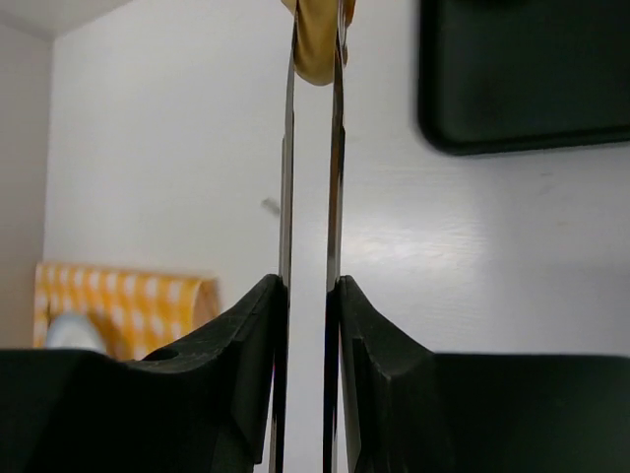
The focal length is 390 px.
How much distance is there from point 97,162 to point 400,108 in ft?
1.664

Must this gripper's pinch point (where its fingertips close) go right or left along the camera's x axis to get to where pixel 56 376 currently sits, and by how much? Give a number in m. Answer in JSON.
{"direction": "left", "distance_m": 0.017}

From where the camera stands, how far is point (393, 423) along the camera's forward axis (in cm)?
4.8

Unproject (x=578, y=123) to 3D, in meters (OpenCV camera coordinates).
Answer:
(0.181, -0.078, 0.271)

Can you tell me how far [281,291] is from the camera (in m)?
0.143

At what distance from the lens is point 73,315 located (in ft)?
1.864

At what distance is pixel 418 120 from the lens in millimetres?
323

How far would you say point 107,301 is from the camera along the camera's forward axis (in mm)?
558

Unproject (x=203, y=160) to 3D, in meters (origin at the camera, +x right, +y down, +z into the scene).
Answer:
(-0.150, -0.091, 0.480)

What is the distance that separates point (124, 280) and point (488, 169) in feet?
1.552

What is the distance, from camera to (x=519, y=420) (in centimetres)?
3.0

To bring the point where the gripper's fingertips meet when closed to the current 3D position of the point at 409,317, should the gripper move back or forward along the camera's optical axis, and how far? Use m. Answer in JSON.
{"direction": "forward", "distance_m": 0.185}

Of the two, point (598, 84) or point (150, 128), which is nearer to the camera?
point (598, 84)

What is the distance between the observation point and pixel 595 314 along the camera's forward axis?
10.38 inches

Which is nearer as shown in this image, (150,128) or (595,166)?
(595,166)

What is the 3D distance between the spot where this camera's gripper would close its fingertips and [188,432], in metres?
0.094

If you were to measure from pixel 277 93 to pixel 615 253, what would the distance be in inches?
13.40

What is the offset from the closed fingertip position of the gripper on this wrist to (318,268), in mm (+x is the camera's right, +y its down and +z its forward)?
(0, 15, 236)

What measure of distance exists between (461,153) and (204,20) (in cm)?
37.9

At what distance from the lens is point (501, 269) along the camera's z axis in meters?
0.296

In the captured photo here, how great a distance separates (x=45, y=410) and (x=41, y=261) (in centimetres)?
83.6

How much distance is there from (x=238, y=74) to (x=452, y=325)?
360 millimetres

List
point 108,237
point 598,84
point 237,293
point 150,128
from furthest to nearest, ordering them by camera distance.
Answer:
point 108,237 > point 150,128 > point 237,293 > point 598,84

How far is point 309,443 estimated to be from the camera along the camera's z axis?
15.12 inches

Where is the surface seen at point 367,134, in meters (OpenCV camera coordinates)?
(0.041, -0.092, 0.361)

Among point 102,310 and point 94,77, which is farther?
point 94,77

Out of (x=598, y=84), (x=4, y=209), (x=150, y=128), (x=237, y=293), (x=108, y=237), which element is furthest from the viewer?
(x=4, y=209)
